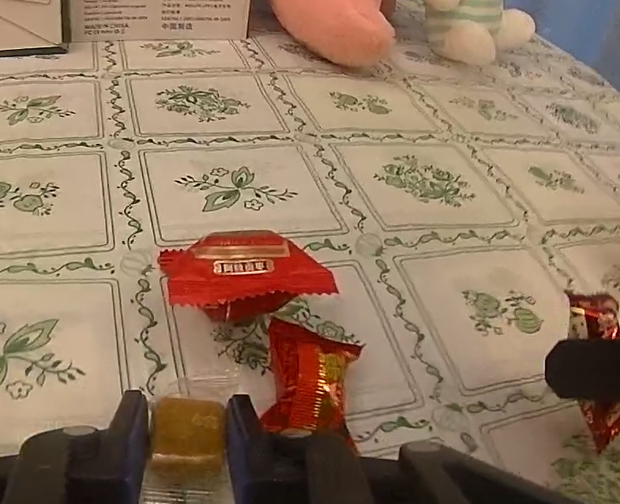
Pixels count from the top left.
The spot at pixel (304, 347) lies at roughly 7.6 inches from the camera.
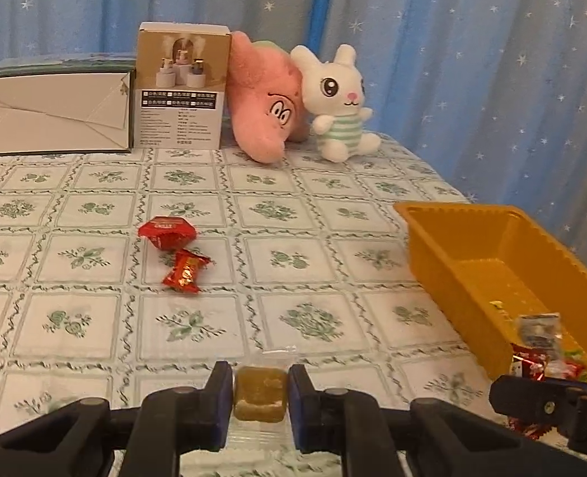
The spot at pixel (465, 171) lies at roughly 39.0 inches from the camera.
